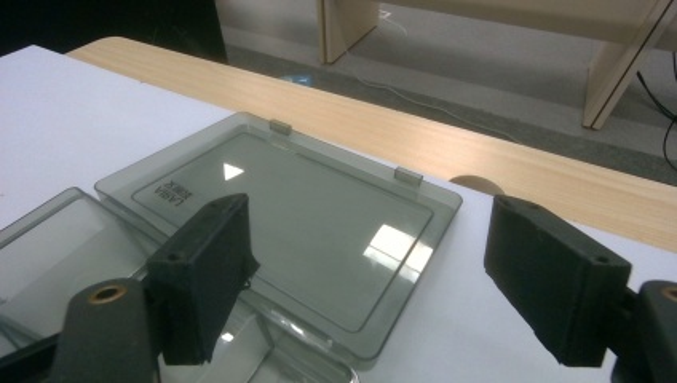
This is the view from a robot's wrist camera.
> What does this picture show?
It shows a clear grey plastic box with its lid open on a white surface, seen between the dark fingers of a gripper.
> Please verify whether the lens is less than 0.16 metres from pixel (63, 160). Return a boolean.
False
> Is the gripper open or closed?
The gripper is open.
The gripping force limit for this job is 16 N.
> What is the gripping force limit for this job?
The gripping force limit is 16 N.
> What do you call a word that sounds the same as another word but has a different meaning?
It is called a homophone.
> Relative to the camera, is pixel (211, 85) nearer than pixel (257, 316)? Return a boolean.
False
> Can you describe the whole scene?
A see-through grey plastic container lies open on a white sheet on top of a light wooden table, with two dark gripper fingers in the foreground. Light reflects off the lid, which has some dark lettering on it. Behind the table are a grey floor, light-coloured furniture panels and some cables.
